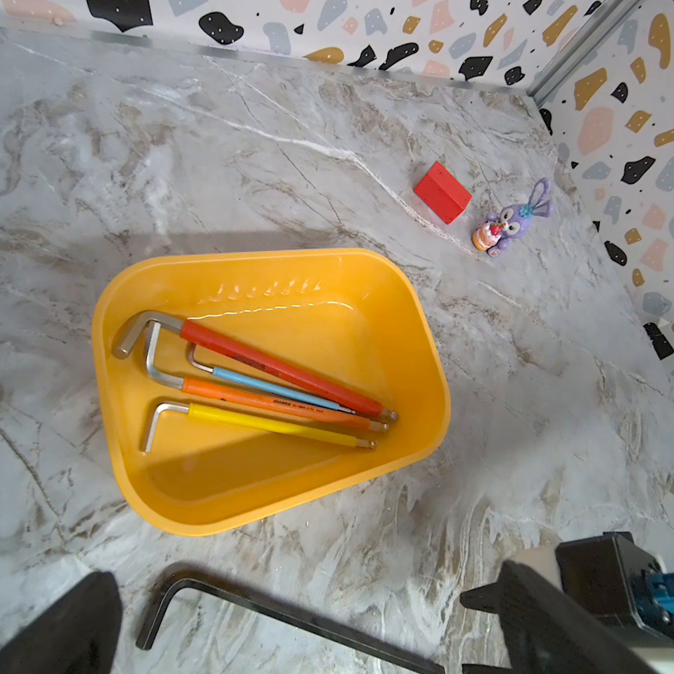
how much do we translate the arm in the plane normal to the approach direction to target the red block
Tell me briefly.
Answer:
15.0 cm to the right and 5.0 cm up, roughly.
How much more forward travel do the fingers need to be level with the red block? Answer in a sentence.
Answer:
The red block is 41.3 cm ahead.
